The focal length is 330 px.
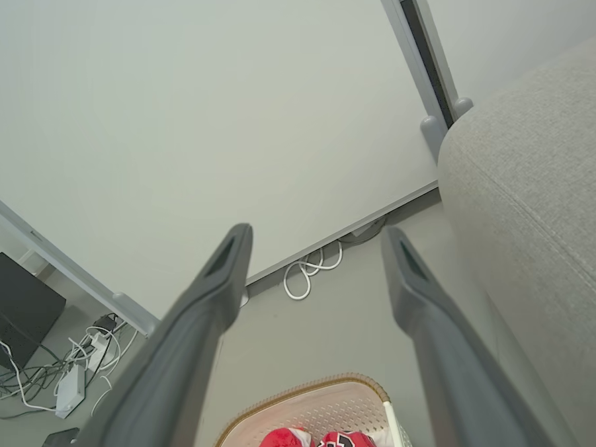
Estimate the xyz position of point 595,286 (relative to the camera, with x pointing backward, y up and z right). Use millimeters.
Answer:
(-191, -41, 192)

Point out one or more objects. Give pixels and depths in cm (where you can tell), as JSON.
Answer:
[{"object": "coiled white cable", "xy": [309, 268]}, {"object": "pale partition panel", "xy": [162, 115], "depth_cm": 68.3}, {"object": "grey floor", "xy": [308, 333], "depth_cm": 76.1}, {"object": "cream-white perforated plastic basket", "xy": [296, 387]}]

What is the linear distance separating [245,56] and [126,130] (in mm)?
300

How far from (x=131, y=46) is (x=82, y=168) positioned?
0.301m

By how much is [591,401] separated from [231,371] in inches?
29.64

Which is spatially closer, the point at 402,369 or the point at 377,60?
the point at 402,369

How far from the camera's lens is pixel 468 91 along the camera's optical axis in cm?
66.7

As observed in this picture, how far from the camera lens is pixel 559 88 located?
314mm

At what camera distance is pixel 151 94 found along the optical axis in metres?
0.659

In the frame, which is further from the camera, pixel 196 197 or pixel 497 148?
pixel 196 197

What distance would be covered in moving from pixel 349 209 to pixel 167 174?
17.39 inches

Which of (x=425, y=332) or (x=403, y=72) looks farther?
(x=403, y=72)

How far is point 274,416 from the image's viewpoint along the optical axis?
499 millimetres

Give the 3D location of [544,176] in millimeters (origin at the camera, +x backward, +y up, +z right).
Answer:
(-258, 40, 211)

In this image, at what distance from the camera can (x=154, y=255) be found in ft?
2.890

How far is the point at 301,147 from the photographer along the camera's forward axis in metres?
0.724

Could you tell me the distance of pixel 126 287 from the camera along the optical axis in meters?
0.942

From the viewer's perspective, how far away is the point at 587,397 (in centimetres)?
20.7
